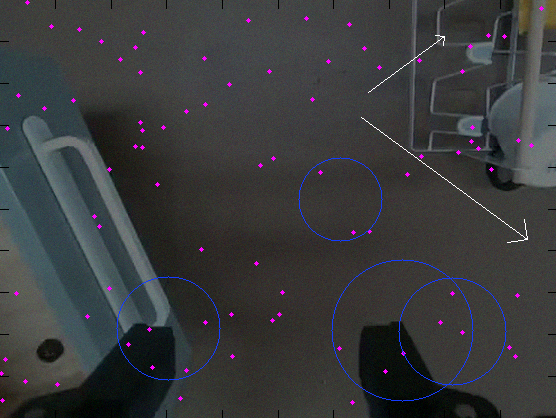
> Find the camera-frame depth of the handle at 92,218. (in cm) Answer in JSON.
{"result_cm": 34.6}
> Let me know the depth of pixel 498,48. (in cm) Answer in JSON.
{"result_cm": 53.5}
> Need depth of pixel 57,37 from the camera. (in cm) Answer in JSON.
{"result_cm": 54.0}
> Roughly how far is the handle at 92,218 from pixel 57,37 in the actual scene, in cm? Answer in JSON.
{"result_cm": 31.9}
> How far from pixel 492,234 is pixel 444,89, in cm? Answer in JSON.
{"result_cm": 21.8}
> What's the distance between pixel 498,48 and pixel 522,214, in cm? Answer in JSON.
{"result_cm": 23.0}
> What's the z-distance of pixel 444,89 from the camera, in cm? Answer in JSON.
{"result_cm": 55.2}
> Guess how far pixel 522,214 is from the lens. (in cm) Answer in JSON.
{"result_cm": 59.6}
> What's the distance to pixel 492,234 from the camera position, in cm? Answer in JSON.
{"result_cm": 60.4}
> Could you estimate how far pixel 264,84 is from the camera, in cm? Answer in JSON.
{"result_cm": 55.4}
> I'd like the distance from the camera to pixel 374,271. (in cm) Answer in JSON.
{"result_cm": 61.9}
